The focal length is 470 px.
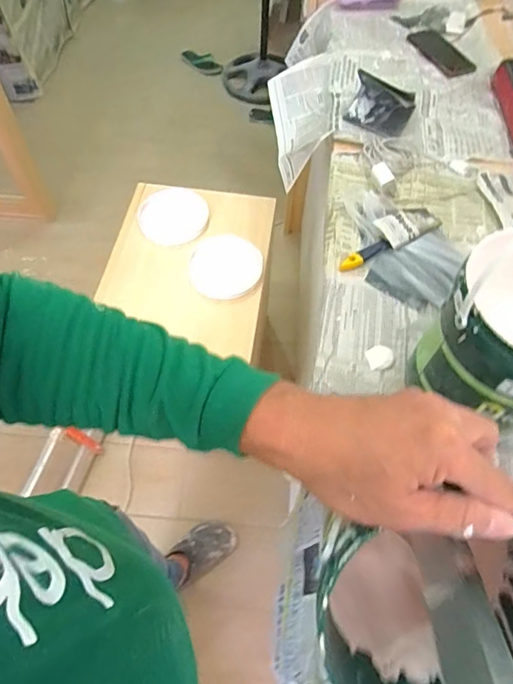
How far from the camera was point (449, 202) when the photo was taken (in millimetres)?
810

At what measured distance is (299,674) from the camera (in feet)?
1.659

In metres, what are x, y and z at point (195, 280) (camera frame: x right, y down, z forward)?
(-0.140, -0.142, 1.067)

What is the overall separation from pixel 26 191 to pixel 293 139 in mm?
1395

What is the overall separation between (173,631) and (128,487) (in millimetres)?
1135

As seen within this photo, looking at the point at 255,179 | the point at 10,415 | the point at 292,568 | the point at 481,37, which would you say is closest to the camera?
the point at 10,415

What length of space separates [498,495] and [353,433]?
0.090 meters

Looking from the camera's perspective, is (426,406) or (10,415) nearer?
(426,406)

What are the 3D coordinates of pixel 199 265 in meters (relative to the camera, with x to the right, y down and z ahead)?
(-0.132, -0.179, 1.087)

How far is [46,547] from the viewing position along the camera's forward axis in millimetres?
284

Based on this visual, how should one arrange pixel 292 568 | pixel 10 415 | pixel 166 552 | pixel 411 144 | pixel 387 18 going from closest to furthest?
pixel 10 415, pixel 292 568, pixel 411 144, pixel 387 18, pixel 166 552

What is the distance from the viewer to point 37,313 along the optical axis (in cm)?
29.6

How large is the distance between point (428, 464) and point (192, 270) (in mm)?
892

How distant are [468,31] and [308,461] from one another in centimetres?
117.9

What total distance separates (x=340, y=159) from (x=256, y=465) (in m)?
0.893

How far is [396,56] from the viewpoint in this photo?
3.366 feet

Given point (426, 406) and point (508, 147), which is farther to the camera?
point (508, 147)

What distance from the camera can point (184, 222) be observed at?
46.63 inches

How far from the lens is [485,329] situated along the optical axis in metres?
0.435

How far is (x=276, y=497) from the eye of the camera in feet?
4.417

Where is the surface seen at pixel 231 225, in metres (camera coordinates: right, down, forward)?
(-0.063, -0.297, 1.186)

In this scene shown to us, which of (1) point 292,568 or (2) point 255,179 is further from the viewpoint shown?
(2) point 255,179

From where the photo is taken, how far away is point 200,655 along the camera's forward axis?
1235mm
